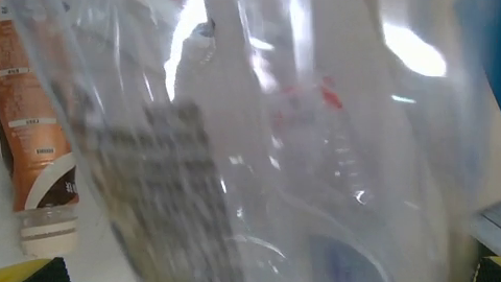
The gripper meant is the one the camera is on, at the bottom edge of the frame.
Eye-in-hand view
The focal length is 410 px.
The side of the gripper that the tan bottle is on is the left.
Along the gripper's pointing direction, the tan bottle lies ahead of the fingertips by 5.6 inches.
